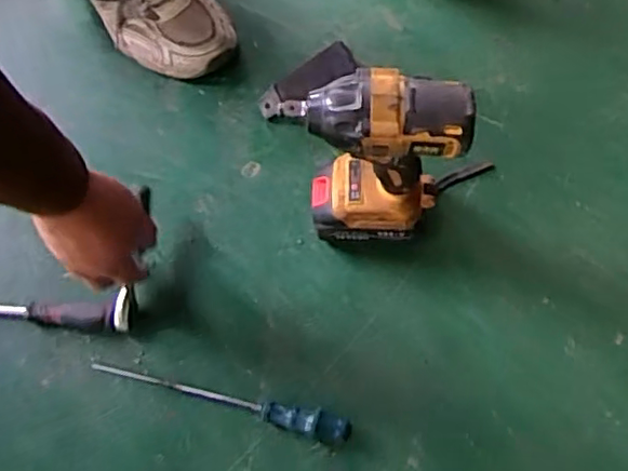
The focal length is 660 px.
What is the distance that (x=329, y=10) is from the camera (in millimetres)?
788

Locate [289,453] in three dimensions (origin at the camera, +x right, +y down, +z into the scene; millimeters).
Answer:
(-24, 213, 642)

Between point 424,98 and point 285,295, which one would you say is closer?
point 424,98

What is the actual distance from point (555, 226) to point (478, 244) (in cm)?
9.2

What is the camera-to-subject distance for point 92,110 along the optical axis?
731mm

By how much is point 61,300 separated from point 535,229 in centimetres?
50.6

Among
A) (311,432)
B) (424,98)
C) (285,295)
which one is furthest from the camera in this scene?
(285,295)

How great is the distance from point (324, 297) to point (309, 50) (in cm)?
29.5

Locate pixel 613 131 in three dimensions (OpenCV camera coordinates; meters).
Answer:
(0.348, -0.121, 0.743)

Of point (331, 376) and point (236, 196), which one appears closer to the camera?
point (331, 376)

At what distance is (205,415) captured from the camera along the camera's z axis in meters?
0.661

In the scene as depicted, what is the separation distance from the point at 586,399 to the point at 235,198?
426 mm

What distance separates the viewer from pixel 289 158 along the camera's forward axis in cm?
73.9

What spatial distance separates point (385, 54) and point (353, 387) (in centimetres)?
38.5

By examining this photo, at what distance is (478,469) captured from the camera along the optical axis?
0.630 metres

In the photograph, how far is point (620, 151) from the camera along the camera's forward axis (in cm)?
73.5

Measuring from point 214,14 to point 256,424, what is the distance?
17.60 inches

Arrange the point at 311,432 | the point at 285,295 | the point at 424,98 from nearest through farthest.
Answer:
the point at 424,98, the point at 311,432, the point at 285,295

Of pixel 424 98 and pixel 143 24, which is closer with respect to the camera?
pixel 424 98

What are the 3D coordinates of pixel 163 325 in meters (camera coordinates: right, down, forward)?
(-0.153, 0.092, 0.680)

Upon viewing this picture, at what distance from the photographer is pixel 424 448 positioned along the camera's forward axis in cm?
63.8

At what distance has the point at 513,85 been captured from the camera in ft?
2.478

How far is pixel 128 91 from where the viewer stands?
75.4 centimetres
